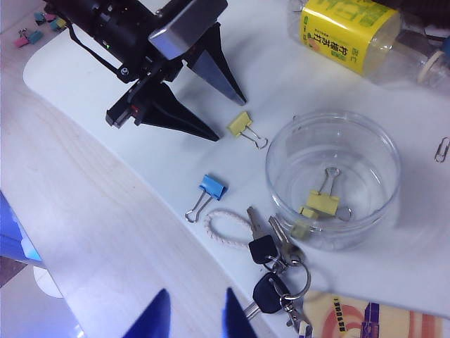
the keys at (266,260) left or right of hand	Right
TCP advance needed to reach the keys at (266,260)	12.7 centimeters
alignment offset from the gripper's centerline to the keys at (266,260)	Right by 3.8 centimeters, down by 12.4 centimeters
